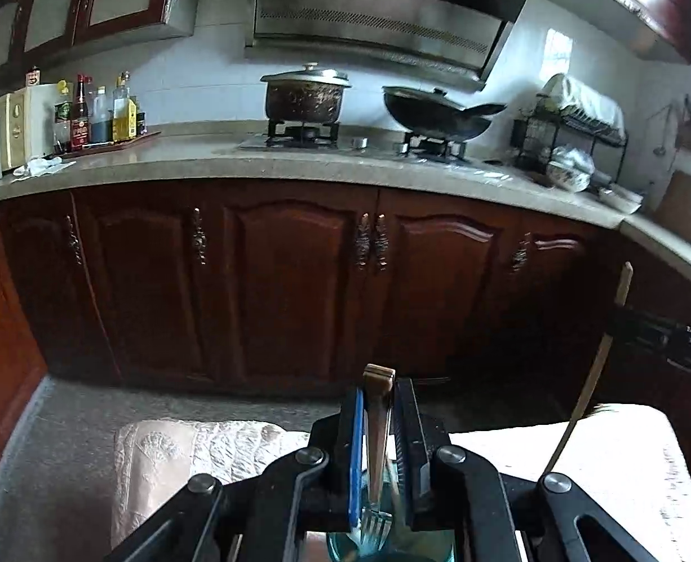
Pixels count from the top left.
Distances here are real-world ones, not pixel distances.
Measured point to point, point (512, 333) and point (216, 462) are 975 millimetres apart.
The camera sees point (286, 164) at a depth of 712 millimetres.
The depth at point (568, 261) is 907 millimetres.
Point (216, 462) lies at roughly 344 millimetres from the camera.
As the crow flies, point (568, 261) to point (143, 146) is 1332 millimetres.
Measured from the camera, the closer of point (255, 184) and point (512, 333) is point (255, 184).
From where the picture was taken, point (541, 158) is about 1123 millimetres away.
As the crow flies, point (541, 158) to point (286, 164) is 994 millimetres.
